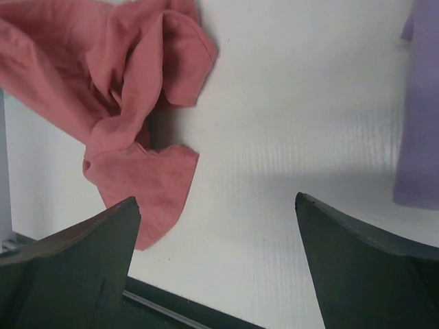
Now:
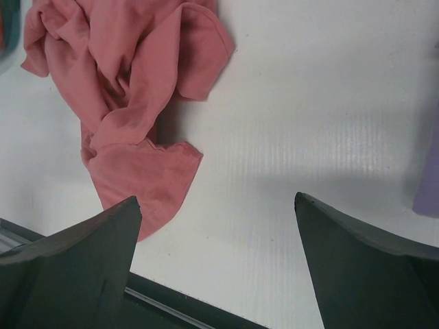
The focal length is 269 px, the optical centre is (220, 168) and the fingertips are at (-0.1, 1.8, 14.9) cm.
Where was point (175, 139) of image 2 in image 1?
[170, 143]
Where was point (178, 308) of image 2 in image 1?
[181, 312]
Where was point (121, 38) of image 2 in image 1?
[110, 53]
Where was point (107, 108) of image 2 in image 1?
[97, 119]
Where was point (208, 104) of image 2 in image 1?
[198, 109]
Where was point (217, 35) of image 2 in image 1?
[199, 42]
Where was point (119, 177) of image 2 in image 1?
[117, 186]
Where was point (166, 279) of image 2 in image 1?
[168, 284]
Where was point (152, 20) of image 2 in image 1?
[139, 34]
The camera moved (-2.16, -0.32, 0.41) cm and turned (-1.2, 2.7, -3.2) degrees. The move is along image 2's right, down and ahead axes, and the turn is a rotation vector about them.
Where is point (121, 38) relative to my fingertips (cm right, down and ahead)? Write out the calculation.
Same point in image 1: (110, 53)
Lens distortion: small
Corrected for the turn = (110, 53) rotated by (1.2, -2.7, 3.2) degrees = (101, 37)
Disparity in x = 101 - 121 = -20 px
Pixels from centre = 101 - 220 = -119 px
Depth = (focal length * move right - pixels from centre * move ahead) / disparity = (269 * (-2.16) - (-119) * 0.41) / (-20) = (-581.04 - (-48.79)) / (-20) = -532.25 / (-20) = 26.6 cm
Right of the camera ≈ -9.9 cm
Down from the camera ≈ -13.1 cm
Offset = (right, down, depth) - fingertips = (-9.9, -13.1, 26.6) - (-0.1, 1.8, 14.9) = (-9.8, -14.9, 11.7) cm
Would the fingertips close on that exact spot? no
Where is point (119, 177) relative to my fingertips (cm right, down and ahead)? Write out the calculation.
Same point in image 1: (117, 186)
Lens distortion: small
Corrected for the turn = (117, 186) rotated by (1.2, -2.7, 3.2) degrees = (102, 174)
Disparity in x = 102 - 119 = -17 px
Pixels from centre = 102 - 220 = -118 px
Depth = (focal length * move right - pixels from centre * move ahead) / disparity = (269 * (-2.16) - (-118) * 0.41) / (-17) = (-581.04 - (-48.38)) / (-17) = -532.66 / (-17) = 31.3 cm
Right of the camera = (x - centre x) * depth / focal length = (119 - 220) * 31.3 / 269 = -11.8 cm
Down from the camera = (y - centre y) * depth / focal length = (177 - 168) * 31.3 / 269 = 1.0 cm
Offset = (right, down, depth) - fingertips = (-11.8, 1.0, 31.3) - (-0.1, 1.8, 14.9) = (-11.7, -0.8, 16.4) cm
Would the fingertips close on that exact spot? no
